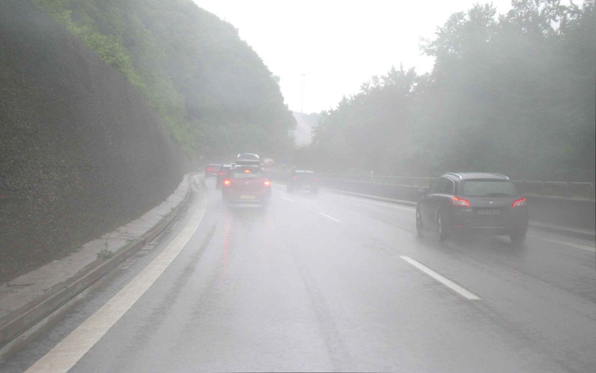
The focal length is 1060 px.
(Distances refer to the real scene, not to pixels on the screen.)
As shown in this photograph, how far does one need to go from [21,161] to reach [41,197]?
0.58 metres

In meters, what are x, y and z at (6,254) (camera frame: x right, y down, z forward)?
(-3.29, 0.81, 12.09)

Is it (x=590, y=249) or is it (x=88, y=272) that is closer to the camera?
(x=88, y=272)

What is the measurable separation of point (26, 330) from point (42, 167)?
6.01m

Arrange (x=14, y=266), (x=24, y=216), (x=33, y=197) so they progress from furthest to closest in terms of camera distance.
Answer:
(x=33, y=197) → (x=24, y=216) → (x=14, y=266)

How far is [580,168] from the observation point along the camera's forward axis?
61.3 meters

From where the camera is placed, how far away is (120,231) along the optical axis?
21.4 metres

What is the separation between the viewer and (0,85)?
14142 millimetres

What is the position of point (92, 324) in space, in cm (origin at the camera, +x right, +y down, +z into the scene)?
(-195, 135, 1022)

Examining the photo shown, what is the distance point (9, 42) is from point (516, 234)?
10.0 m

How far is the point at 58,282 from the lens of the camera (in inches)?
509

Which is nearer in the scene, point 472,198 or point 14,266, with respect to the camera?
point 14,266

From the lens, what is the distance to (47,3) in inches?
1118

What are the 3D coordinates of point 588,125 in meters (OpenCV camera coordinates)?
(15.44, -2.98, 56.09)

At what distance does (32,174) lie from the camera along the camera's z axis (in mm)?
14753

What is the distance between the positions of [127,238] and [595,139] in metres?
42.9

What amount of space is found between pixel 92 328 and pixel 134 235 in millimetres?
11224

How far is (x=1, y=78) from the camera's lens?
14.6m

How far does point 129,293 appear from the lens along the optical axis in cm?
1297

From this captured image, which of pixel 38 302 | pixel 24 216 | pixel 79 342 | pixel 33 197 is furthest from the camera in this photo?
pixel 33 197

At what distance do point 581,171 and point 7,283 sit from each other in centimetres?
5319

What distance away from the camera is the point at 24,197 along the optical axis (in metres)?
13.9

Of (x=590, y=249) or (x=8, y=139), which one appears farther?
(x=590, y=249)
